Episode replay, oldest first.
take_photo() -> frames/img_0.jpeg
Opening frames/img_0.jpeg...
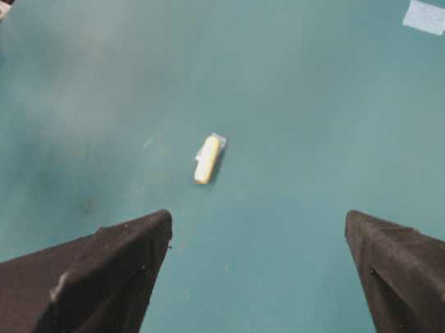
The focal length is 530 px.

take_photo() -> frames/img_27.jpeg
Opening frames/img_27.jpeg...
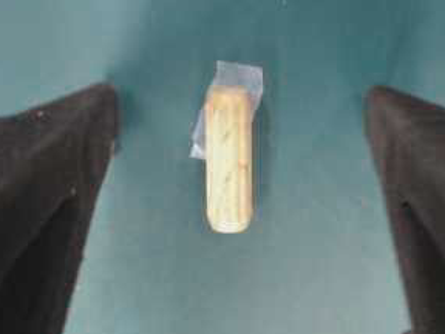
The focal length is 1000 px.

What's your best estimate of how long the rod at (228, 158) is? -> 2.6 cm.
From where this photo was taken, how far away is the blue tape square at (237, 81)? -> 18.0 cm.
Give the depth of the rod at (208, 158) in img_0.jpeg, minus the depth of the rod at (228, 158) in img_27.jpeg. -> 10.9 cm.
